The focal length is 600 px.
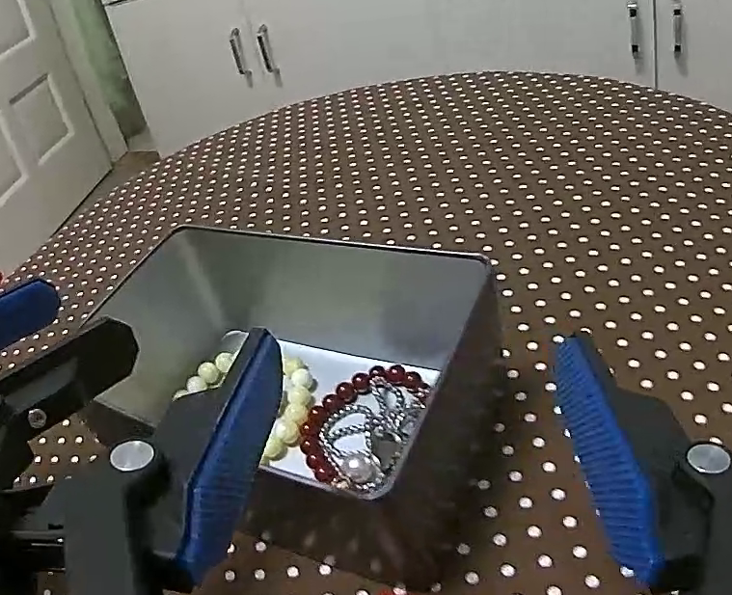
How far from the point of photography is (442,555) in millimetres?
180

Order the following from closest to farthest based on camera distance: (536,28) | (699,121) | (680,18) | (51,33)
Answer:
(699,121) → (680,18) → (536,28) → (51,33)

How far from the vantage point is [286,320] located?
10.32 inches

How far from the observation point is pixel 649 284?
247 millimetres

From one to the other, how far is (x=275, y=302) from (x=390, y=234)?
0.307ft

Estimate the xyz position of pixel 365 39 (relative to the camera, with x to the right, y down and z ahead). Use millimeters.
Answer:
(-6, -454, 985)

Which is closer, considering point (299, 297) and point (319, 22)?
point (299, 297)

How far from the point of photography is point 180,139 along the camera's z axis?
1.336 m

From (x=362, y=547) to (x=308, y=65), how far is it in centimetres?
104.3

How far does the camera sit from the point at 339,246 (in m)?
0.213

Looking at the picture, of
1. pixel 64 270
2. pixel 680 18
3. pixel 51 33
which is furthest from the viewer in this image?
pixel 51 33

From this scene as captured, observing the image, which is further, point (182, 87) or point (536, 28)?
point (182, 87)

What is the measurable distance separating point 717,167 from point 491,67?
713 millimetres

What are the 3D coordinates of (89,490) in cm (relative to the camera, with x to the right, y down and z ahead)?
(-3.9, 2.8, 7.4)

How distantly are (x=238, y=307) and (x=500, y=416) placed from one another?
0.126 metres

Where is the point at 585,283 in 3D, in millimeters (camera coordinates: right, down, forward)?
(100, -5, 260)

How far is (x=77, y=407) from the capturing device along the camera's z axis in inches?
5.51

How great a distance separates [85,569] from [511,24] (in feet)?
3.176

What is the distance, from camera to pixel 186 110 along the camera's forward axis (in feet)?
4.146

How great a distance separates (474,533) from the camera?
0.188 m

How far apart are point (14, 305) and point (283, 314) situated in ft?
0.378

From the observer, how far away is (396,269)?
0.209 m

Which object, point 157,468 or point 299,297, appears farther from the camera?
point 299,297
